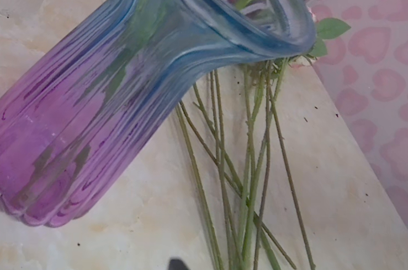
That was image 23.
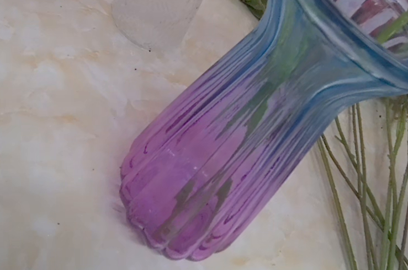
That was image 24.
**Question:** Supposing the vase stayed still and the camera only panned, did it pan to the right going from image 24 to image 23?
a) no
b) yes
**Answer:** b)

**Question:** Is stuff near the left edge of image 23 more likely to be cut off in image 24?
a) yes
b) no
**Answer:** b)

